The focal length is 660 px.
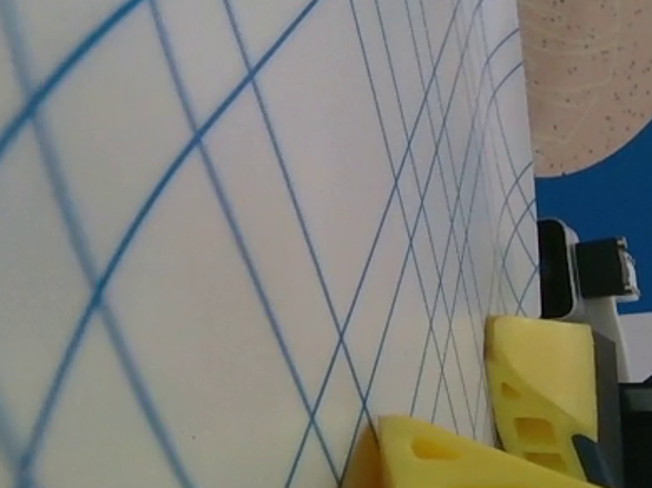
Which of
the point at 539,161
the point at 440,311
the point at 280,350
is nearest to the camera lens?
the point at 280,350

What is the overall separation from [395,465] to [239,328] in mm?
24

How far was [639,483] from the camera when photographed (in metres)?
0.223

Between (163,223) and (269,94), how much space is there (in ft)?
0.087

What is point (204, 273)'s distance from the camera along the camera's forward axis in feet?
0.223

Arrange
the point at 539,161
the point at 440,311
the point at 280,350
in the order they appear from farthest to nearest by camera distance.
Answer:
1. the point at 539,161
2. the point at 440,311
3. the point at 280,350

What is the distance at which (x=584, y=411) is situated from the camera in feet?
0.604

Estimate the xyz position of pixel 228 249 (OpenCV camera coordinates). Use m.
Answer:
(-0.011, 0.001, 0.072)

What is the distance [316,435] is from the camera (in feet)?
0.286

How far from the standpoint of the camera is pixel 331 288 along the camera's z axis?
94 mm

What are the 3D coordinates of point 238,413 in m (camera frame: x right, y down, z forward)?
(-0.010, 0.018, 0.072)

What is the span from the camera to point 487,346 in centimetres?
18.5

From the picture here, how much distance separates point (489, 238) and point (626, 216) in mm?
462

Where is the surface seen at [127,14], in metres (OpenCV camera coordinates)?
(-0.018, -0.021, 0.059)

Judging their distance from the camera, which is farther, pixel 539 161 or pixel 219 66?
pixel 539 161

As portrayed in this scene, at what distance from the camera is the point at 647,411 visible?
0.771ft

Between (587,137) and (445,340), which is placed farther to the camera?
(587,137)

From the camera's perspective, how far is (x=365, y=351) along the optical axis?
0.340 feet

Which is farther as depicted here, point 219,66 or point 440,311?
point 440,311

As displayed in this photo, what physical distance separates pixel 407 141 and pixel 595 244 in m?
0.172

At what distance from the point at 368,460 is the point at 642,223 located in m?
0.580

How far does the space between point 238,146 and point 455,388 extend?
9.6 cm

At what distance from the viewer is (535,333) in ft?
0.620
